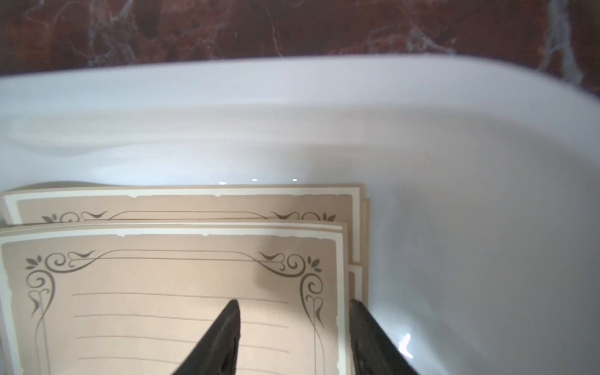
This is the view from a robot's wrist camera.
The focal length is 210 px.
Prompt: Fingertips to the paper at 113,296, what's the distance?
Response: Around 4.2 inches to the paper at 113,296.

